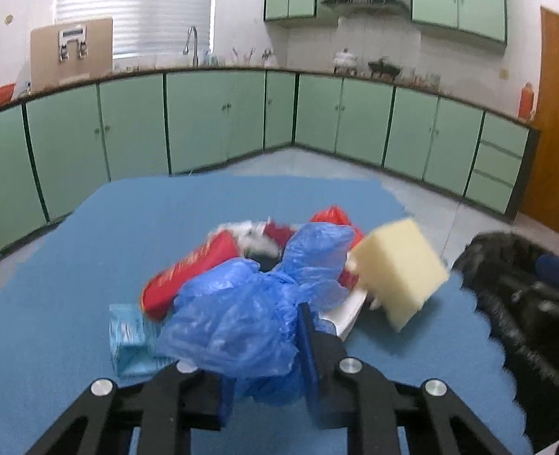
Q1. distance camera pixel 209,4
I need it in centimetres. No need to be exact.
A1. 195 cm

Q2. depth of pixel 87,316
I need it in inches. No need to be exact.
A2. 9 in

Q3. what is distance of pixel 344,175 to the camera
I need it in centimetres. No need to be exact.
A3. 214 cm

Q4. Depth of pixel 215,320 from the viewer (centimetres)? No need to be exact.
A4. 9 cm

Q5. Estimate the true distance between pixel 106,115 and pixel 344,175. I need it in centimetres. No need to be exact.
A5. 171 cm

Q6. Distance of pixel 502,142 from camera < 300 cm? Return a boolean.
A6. true

